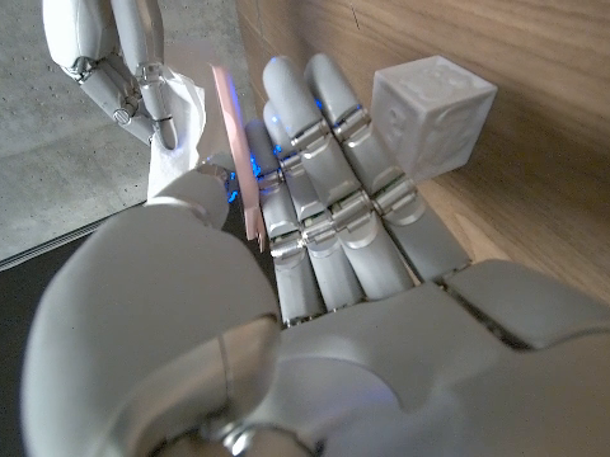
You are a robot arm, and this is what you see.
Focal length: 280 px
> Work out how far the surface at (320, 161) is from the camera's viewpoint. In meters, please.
0.100m.
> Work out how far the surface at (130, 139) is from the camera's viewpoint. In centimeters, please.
81.9cm.
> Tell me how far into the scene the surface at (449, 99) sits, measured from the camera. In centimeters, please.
16.7cm.
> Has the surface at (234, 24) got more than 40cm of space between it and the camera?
Yes.
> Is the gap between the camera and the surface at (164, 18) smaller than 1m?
Yes.
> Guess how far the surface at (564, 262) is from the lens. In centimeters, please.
16.6cm.
